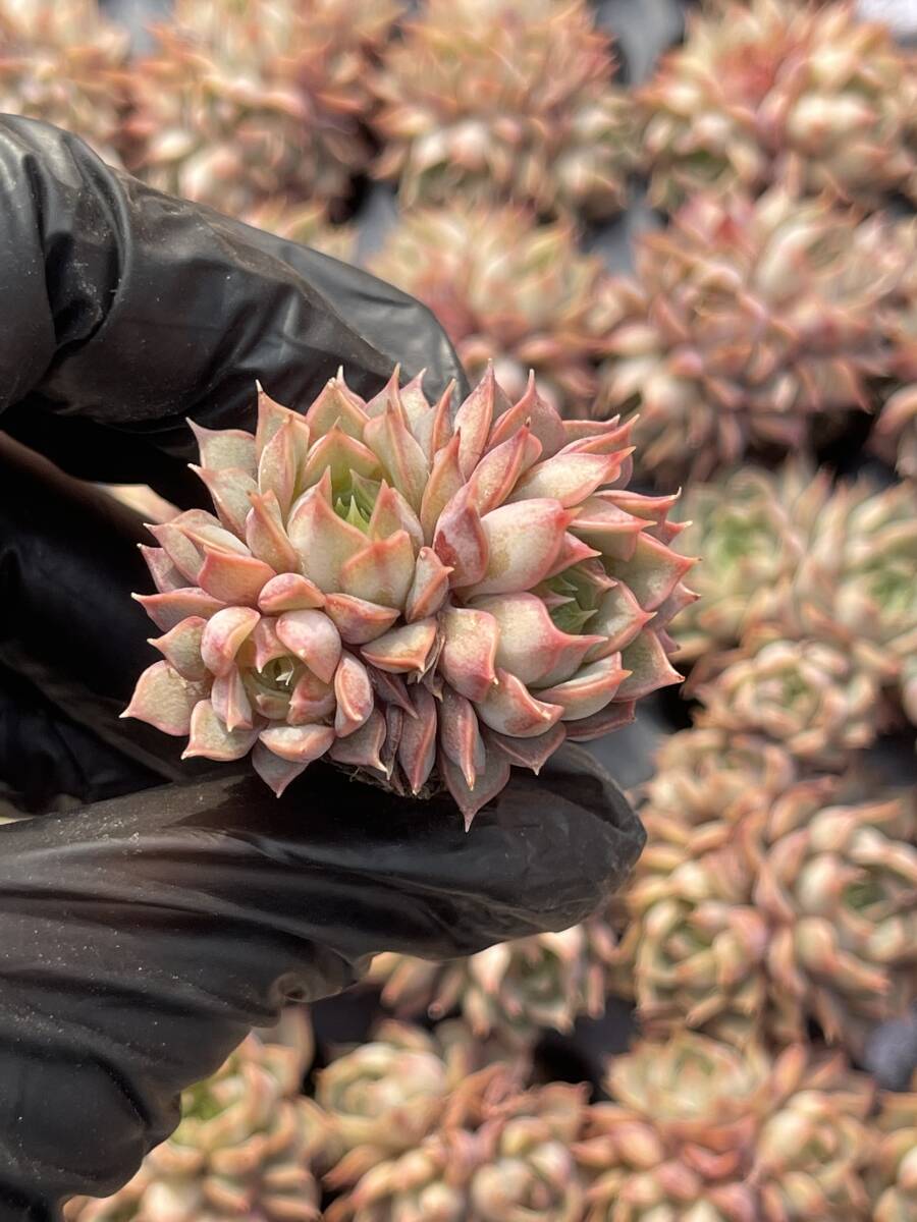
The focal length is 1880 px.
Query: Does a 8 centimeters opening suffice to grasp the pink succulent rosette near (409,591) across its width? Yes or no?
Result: Yes.
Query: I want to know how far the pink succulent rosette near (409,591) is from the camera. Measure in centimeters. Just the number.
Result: 20.5
